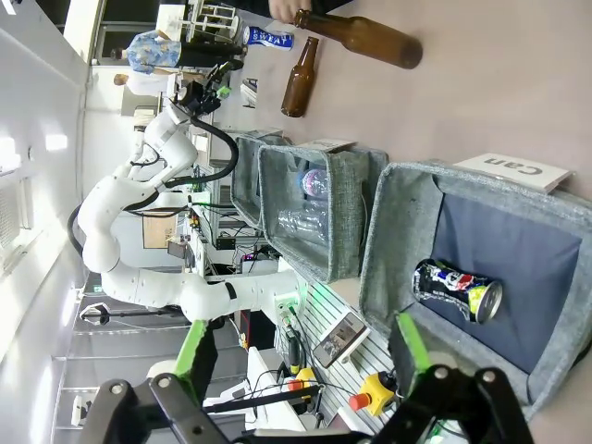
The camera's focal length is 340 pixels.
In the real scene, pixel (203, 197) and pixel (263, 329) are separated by 42.4 inches, point to point.
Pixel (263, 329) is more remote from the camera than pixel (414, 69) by 74.4 inches.
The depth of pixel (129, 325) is 166.8 inches.
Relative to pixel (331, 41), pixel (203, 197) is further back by 71.2 inches.
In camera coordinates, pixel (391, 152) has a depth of 19.9 inches.
